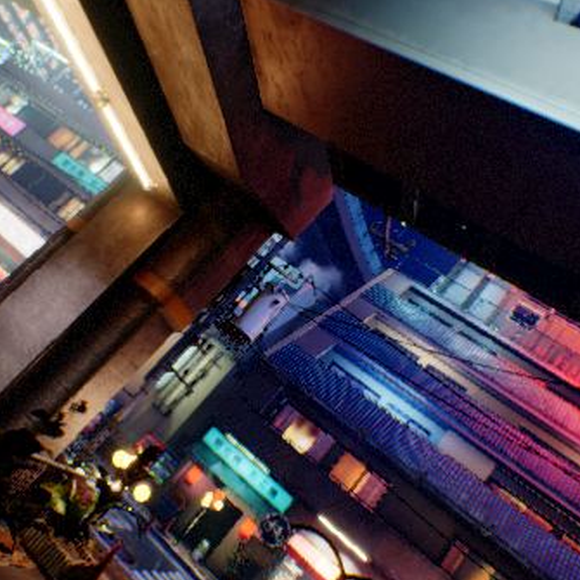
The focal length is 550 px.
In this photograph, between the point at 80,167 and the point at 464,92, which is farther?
the point at 80,167

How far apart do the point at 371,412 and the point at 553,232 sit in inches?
642

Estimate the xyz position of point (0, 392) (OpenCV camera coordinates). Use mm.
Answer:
(-5202, 1827, 9645)

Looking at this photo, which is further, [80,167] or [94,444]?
[80,167]

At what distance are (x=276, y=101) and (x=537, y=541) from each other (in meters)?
18.0

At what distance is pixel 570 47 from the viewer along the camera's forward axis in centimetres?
589

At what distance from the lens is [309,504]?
68.5 feet

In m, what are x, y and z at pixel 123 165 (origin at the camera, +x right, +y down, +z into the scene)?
(-9.48, -7.04, 30.78)

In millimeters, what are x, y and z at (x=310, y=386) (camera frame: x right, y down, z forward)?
(715, 3698, 21218)

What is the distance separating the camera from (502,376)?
2603cm

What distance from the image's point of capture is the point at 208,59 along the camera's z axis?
23.7ft

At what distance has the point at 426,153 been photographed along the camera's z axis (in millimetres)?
7086

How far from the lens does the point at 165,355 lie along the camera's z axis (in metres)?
24.8

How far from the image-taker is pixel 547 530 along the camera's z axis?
857 inches

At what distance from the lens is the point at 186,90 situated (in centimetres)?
828

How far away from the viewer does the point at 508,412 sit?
26.0 m

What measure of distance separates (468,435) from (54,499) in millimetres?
17572

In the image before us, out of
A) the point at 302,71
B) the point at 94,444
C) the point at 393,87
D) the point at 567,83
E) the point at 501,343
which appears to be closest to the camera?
the point at 567,83

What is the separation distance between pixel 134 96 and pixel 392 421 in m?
17.0

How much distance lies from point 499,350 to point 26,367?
2493 centimetres

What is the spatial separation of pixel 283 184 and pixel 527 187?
5.08m

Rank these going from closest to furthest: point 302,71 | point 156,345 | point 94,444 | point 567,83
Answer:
1. point 567,83
2. point 302,71
3. point 156,345
4. point 94,444

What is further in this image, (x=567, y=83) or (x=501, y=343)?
(x=501, y=343)
